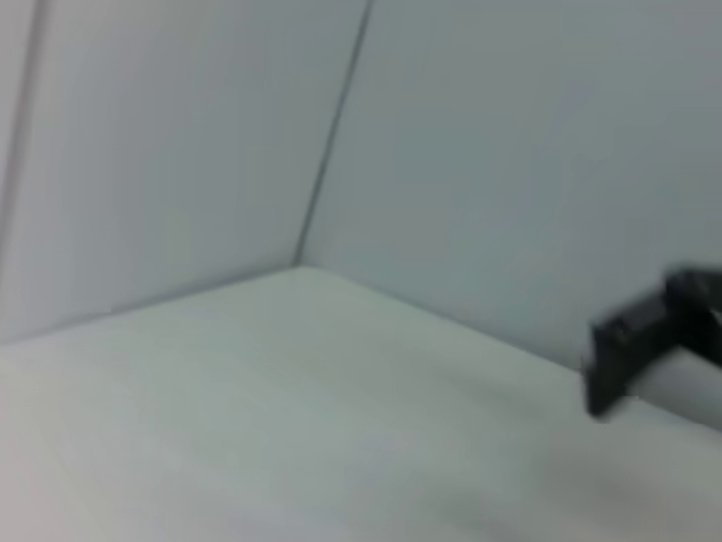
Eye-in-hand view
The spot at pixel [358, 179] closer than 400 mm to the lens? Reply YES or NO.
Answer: NO
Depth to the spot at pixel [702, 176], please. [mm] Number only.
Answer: 768
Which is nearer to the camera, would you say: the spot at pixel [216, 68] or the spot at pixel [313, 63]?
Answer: spot at pixel [216, 68]
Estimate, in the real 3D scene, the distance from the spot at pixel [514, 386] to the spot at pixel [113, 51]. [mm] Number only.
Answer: 359
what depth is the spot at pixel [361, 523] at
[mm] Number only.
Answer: 497
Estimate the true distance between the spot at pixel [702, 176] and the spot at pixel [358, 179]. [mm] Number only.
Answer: 261
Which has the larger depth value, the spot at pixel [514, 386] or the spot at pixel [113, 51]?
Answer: spot at pixel [514, 386]
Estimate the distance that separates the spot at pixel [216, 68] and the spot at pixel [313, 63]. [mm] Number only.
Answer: 130
